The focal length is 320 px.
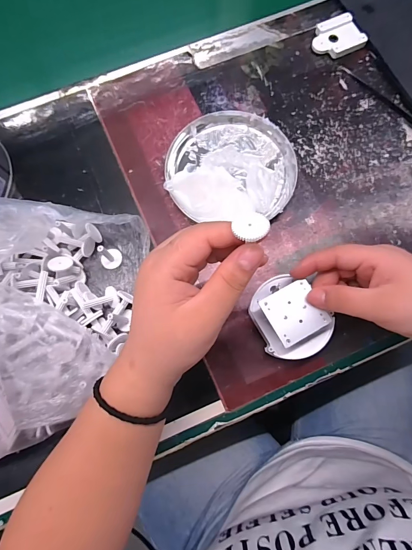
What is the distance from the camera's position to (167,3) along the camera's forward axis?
2.421 ft

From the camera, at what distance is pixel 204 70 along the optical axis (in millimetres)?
364

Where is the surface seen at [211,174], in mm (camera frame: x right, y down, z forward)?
(6, -93, 299)

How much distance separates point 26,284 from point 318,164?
1.004 feet

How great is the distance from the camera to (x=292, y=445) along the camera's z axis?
0.415 meters

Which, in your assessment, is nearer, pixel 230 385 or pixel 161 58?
pixel 230 385

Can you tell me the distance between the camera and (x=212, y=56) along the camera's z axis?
1.204ft

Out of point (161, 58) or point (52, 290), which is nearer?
point (52, 290)

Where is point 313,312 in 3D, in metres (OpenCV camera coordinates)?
(0.086, 0.030, 0.247)

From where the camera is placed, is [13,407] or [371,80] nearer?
[13,407]

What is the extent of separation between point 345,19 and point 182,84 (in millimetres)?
200

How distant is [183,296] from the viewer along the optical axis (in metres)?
0.185

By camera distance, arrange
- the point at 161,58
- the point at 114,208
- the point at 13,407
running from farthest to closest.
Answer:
the point at 161,58, the point at 114,208, the point at 13,407

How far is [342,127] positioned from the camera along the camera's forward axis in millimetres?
337

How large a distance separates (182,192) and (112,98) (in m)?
0.147

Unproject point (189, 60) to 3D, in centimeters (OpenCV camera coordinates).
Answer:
(-1.8, -24.0, 36.7)

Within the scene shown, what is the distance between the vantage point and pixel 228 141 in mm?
340

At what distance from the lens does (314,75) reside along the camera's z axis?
35.4 centimetres

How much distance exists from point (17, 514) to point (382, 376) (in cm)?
46.6

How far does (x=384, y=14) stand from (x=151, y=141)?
30.5 centimetres

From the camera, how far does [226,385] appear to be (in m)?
0.280

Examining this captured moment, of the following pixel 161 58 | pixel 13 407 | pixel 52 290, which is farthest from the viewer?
pixel 161 58

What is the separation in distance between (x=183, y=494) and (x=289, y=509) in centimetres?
17.8
